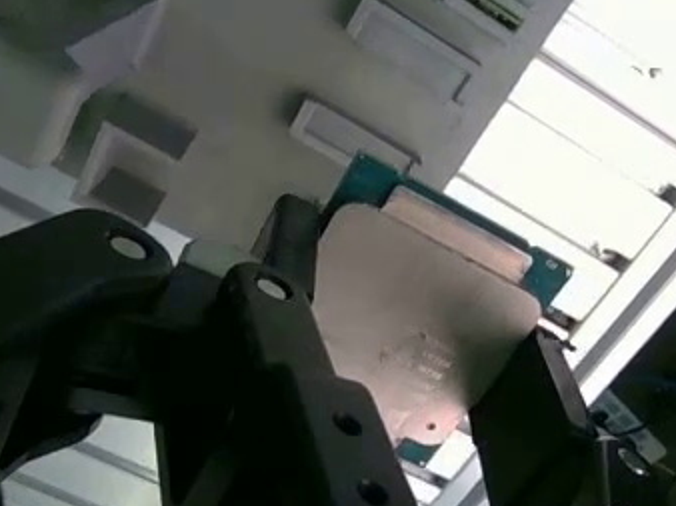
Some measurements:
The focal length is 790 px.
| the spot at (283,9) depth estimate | 33.3 cm |
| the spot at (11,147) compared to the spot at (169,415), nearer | the spot at (169,415) |
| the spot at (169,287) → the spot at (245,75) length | 24.7 cm |
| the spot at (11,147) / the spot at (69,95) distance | 2.1 cm |
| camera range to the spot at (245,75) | 34.4 cm |
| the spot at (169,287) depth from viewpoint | 11.0 cm |
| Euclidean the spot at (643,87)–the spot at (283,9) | 15.8 cm |
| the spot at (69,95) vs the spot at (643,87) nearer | the spot at (69,95) |
